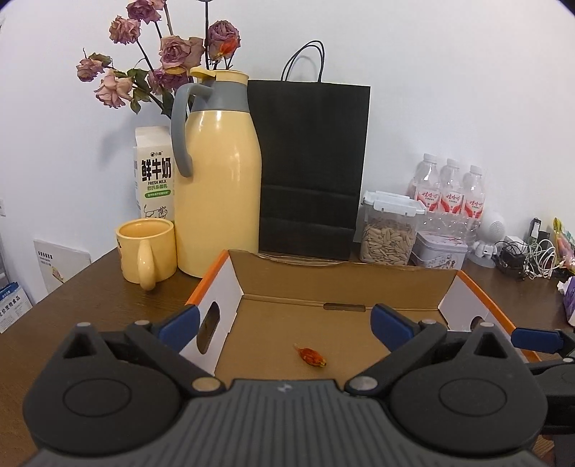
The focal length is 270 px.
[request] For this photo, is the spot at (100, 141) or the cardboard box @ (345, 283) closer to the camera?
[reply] the cardboard box @ (345, 283)
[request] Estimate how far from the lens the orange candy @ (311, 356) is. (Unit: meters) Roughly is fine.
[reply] 0.25 meters
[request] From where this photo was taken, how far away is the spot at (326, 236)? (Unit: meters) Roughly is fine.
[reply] 0.50 meters
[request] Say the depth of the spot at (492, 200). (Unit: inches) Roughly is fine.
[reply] 21 inches
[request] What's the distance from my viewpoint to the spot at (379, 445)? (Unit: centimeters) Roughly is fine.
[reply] 4 centimeters
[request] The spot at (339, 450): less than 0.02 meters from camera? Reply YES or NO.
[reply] NO
